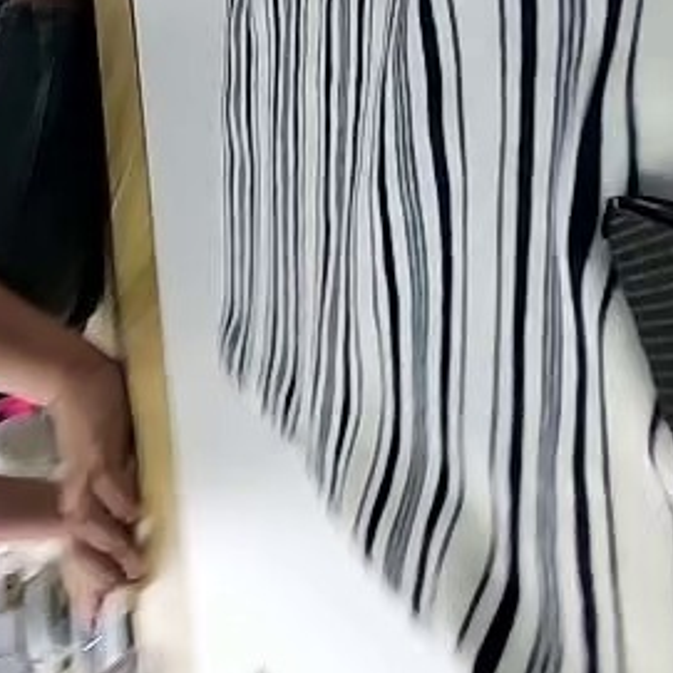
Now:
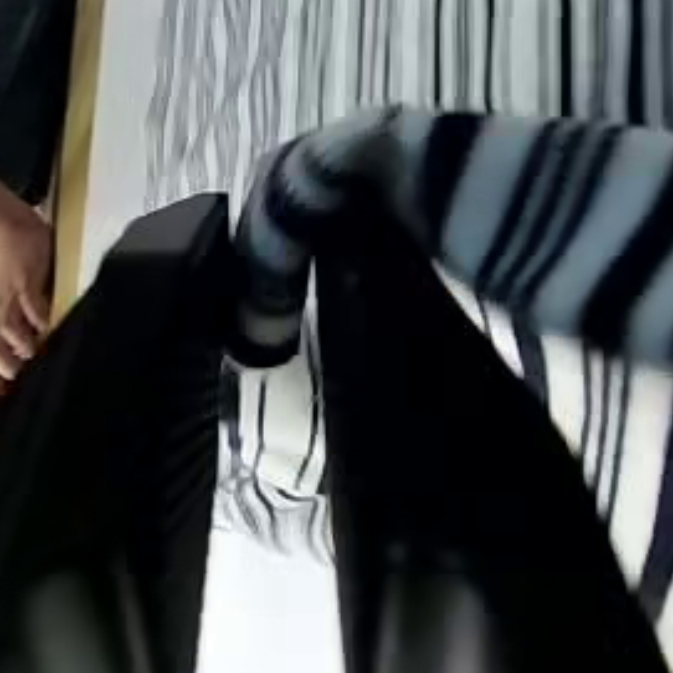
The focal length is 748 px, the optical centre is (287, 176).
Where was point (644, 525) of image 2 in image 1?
out of view
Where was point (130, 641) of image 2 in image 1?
on the gripper
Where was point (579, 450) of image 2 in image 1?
out of view
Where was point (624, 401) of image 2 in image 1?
out of view
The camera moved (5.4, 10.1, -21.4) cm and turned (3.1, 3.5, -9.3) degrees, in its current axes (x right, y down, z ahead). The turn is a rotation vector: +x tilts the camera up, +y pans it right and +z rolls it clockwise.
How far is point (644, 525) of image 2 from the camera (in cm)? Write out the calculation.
In image 1: out of view, so can't triangulate
Estimated depth ≈ 10.4 cm
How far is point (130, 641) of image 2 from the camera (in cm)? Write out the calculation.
In image 1: it moves with the camera, so can't triangulate
Estimated depth ≈ 5.3 cm
